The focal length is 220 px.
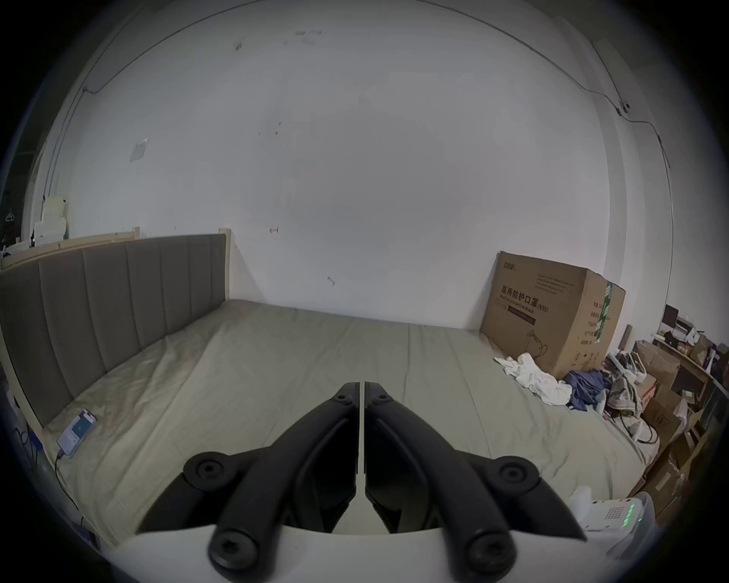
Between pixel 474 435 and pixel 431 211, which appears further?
pixel 431 211

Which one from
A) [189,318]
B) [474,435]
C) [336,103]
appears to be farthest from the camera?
[336,103]

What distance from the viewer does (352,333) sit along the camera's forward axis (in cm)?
91.6

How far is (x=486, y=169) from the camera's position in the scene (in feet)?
3.210

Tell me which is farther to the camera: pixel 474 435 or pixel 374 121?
pixel 374 121

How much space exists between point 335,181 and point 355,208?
17.2 cm

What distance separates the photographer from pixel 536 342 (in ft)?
2.424

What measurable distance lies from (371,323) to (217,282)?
0.820m

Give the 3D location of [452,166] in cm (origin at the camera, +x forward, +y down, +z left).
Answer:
(97.5, -68.3, -47.7)

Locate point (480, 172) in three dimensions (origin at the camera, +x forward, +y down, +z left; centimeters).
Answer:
(98.3, -67.9, -65.2)

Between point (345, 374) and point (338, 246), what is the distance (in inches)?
26.10

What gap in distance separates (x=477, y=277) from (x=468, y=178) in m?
0.570

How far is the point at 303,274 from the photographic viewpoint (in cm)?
109.6

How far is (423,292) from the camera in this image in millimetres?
1143

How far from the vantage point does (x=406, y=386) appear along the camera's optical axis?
59.7 centimetres

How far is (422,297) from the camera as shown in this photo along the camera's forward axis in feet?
3.778

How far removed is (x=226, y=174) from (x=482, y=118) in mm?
1538

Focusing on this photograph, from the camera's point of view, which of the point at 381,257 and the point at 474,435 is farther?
the point at 381,257

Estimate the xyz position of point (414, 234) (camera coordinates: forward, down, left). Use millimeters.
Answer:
(1066, -299, -257)

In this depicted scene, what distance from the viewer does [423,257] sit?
1097 millimetres

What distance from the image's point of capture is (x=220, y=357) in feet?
1.824

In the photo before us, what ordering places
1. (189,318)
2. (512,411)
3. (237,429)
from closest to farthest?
(237,429), (512,411), (189,318)

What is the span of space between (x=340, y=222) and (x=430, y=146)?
646 millimetres
